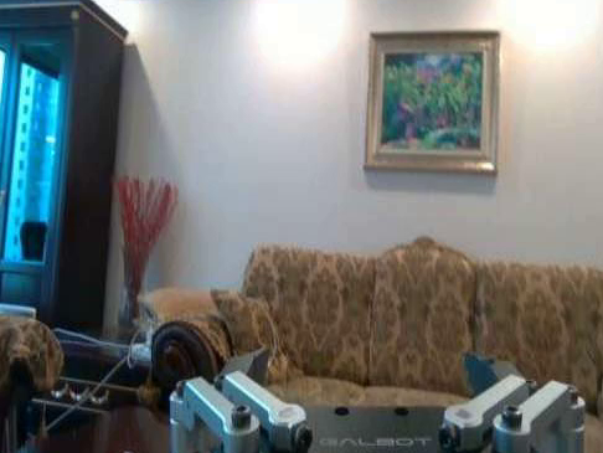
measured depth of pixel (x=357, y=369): 1.99 m.
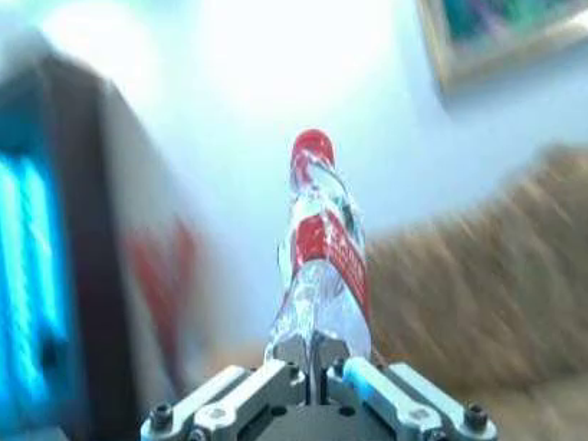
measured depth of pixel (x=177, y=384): 2.25 m.
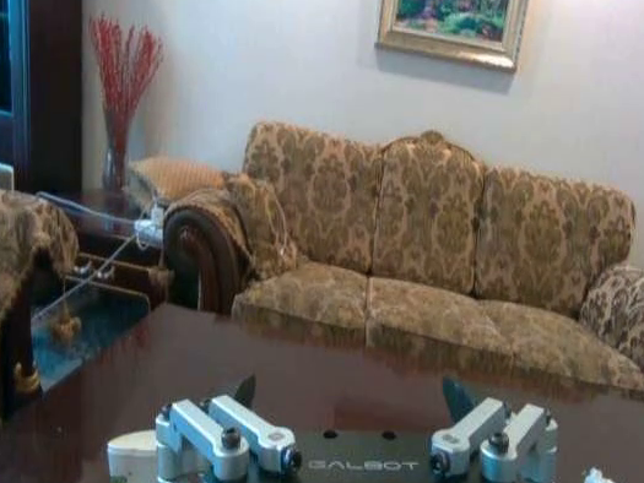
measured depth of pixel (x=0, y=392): 1.10 m.
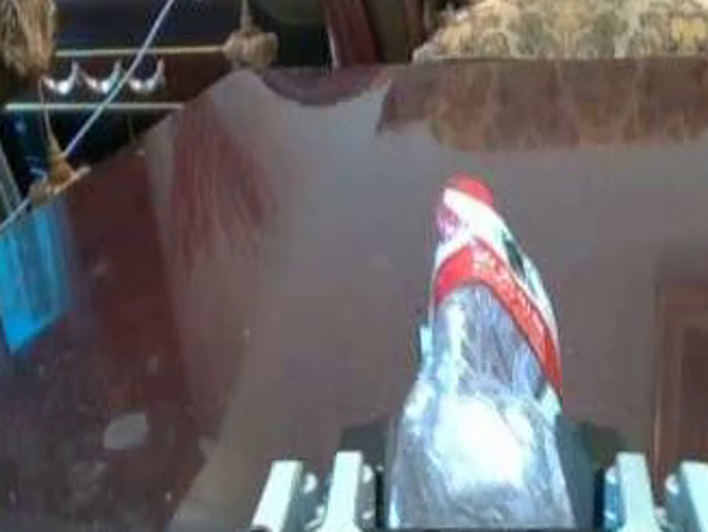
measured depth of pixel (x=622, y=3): 1.04 m.
